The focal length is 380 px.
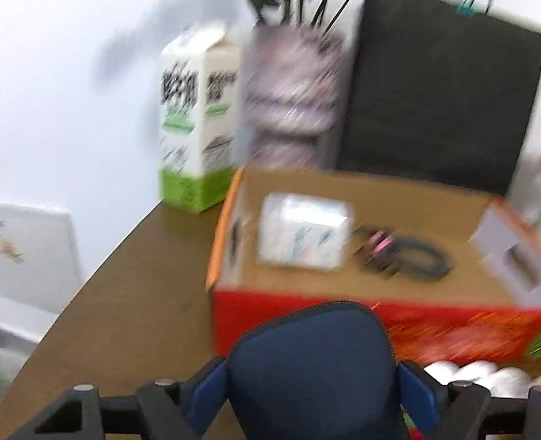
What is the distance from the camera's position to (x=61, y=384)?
225 millimetres

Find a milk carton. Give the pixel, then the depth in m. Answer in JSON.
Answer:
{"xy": [199, 126], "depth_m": 0.422}

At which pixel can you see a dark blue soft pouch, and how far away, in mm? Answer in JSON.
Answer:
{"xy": [310, 353], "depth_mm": 123}

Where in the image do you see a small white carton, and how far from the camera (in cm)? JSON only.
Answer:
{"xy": [305, 232], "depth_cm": 34.8}

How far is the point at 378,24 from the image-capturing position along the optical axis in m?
0.426

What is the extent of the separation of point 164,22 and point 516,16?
1.924 ft

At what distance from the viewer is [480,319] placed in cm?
23.4

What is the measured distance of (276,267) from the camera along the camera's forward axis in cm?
37.2

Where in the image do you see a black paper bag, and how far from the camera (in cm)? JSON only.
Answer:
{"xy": [440, 96], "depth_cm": 44.7}

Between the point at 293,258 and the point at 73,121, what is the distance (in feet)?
1.956

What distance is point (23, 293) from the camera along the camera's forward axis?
3.094ft

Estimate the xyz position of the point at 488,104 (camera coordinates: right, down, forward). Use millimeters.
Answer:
(286, -167, 431)

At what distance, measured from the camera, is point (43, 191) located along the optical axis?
77.5 centimetres

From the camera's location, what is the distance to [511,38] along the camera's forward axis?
386mm

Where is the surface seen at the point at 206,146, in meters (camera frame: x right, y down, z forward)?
(-0.077, -0.089, 0.442)

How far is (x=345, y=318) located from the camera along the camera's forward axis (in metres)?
0.126

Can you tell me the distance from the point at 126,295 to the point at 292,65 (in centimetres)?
33.4

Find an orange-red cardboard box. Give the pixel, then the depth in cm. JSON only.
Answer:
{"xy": [420, 323], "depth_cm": 23.6}

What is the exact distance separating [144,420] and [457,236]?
1.553 ft

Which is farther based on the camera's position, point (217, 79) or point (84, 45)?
point (84, 45)

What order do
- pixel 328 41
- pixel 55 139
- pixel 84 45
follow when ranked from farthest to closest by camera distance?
pixel 55 139
pixel 84 45
pixel 328 41

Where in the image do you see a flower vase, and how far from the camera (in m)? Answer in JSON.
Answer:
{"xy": [290, 96], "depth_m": 0.469}
